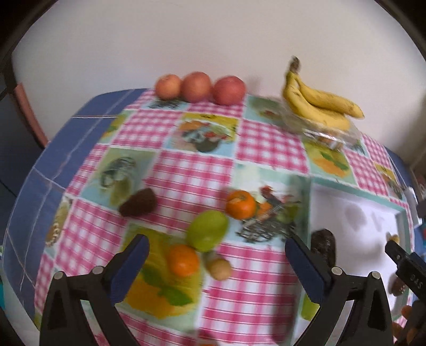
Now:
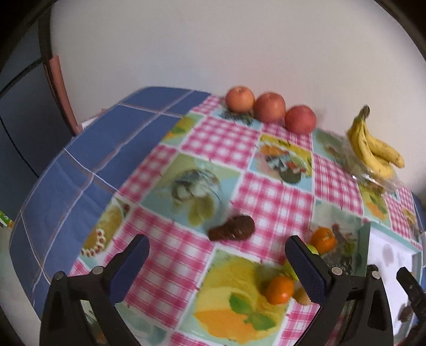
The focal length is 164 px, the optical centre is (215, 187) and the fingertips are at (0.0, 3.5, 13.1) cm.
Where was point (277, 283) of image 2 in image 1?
[174, 252]
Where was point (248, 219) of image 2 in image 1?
[148, 191]
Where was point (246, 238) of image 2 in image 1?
[153, 211]
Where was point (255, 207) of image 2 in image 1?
[166, 181]
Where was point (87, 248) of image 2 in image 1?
[48, 241]
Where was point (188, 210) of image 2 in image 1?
[111, 194]
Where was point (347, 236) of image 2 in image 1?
[285, 198]
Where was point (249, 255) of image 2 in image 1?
[157, 227]
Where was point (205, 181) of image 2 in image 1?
[125, 166]
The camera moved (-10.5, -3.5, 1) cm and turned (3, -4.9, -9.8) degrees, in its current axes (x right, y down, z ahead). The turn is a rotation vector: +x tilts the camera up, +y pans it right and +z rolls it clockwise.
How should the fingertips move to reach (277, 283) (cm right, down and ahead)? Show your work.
Match in image 1: (174, 252)
Lens distortion: too large to triangulate
Depth: about 14.0 cm
Right of the camera: about 6.4 cm
Down from the camera: about 10.0 cm
From the fingertips = (right, down, depth) - fingertips = (6.4, 10.0, 14.0) - (0.0, 3.5, 13.1) = (6.4, 6.5, 0.9) cm
Between the fingers? no
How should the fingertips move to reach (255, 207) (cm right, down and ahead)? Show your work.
Match in image 1: (166, 181)
Lens distortion: small
Without the rotation = (166, 181) rotated by (-3, 4.9, 9.8) degrees = (182, 183)
Disparity in x = 182 - 255 = -73 px
Pixels from centre = 182 - 215 = -33 px
Depth = (focal length * move right - pixels from centre * move ahead) / disparity = (164 * (-10.5) - (-33) * 1) / (-73) = (-1722 - (-33)) / (-73) = -1689 / (-73) = 23.1 cm
Right of the camera: about 5.8 cm
Down from the camera: about 3.0 cm
From the fingertips = (right, down, depth) - fingertips = (5.8, 3.0, 23.1) - (0.0, 3.5, 13.1) = (5.8, -0.5, 10.0) cm
Between the fingers? no
